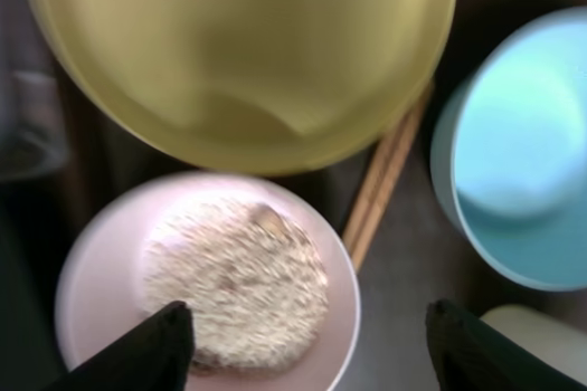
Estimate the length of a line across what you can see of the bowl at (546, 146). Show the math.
Real size ≈ 11.7 cm
Opposite edges: (546, 16), (546, 289)
Size in the image = 289 - 16 = 273 px
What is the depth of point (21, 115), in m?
0.169
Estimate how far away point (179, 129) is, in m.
0.174
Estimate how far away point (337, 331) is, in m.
0.171
